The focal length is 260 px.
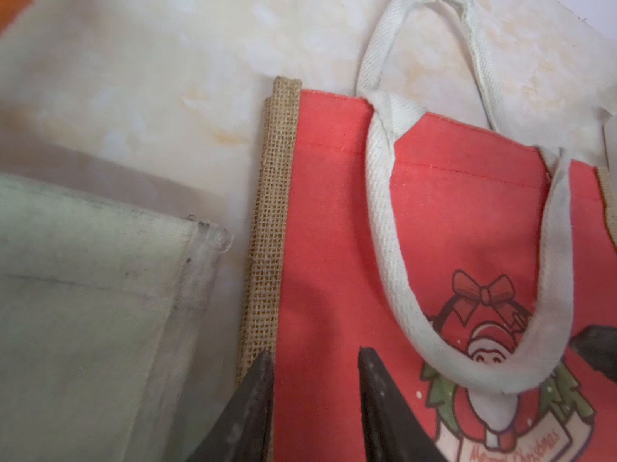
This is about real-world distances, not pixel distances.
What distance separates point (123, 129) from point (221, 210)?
0.05m

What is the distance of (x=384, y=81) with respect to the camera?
17.8 cm

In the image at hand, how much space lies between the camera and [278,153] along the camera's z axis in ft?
0.41

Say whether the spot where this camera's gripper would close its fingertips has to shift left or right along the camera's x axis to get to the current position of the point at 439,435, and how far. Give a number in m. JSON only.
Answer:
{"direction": "right", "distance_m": 0.058}

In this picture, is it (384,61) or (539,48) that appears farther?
(539,48)

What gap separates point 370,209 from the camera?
12.2 cm

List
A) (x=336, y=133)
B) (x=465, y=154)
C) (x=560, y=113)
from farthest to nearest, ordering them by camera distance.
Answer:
(x=560, y=113)
(x=465, y=154)
(x=336, y=133)

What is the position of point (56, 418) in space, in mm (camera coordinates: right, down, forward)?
(-69, 48, 74)

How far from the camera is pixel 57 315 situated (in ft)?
0.25

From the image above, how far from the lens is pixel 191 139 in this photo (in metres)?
0.12

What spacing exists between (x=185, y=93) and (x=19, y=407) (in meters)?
0.12

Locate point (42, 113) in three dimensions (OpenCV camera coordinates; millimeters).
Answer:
(-106, -44, 103)

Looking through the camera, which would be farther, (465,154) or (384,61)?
(384,61)

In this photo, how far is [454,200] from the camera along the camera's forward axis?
148 mm

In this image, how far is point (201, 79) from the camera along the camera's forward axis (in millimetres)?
130

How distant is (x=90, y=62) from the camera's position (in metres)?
0.11

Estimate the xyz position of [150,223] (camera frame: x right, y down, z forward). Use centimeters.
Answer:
(-5.1, -0.2, 8.5)

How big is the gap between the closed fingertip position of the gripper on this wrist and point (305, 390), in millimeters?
21

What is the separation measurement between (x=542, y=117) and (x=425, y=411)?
0.951ft

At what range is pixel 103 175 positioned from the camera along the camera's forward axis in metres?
0.11

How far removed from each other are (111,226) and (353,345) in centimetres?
10.4

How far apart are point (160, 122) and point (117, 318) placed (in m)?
0.08

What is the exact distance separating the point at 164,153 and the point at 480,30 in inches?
11.86

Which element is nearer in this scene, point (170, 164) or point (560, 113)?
point (170, 164)

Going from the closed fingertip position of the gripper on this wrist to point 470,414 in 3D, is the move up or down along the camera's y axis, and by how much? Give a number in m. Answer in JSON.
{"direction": "down", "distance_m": 0.036}

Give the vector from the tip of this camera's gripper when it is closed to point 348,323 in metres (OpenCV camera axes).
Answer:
(0.017, -0.007, 0.024)

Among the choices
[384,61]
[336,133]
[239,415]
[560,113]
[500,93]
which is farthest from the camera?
[560,113]
